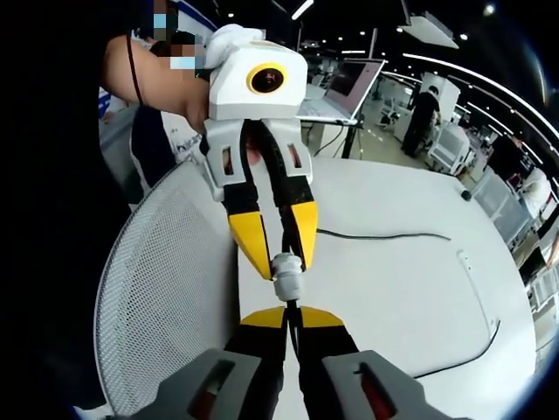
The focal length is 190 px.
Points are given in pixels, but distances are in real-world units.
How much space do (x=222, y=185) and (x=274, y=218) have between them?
27.2 cm

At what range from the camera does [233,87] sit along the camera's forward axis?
100mm

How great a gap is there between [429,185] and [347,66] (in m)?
0.598

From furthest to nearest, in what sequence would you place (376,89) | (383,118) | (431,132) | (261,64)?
(376,89)
(383,118)
(431,132)
(261,64)

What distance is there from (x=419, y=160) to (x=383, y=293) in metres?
3.689

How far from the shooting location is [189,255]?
0.788ft

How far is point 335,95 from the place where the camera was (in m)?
0.604

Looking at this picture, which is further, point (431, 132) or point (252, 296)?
point (431, 132)

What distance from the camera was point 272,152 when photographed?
0.139m

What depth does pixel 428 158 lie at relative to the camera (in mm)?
2609

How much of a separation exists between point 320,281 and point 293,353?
13.0cm

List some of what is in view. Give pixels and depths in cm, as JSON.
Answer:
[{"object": "gland", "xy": [287, 274], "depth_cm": 11.2}]

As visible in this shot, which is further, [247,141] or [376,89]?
[376,89]

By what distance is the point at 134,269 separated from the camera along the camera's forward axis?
151mm

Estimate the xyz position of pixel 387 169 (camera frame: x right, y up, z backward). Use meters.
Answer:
(0.391, 0.186, -0.623)

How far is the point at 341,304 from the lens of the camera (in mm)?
270

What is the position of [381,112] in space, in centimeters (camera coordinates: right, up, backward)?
(227.4, 250.9, -348.6)

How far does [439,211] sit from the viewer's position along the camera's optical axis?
19.10 inches
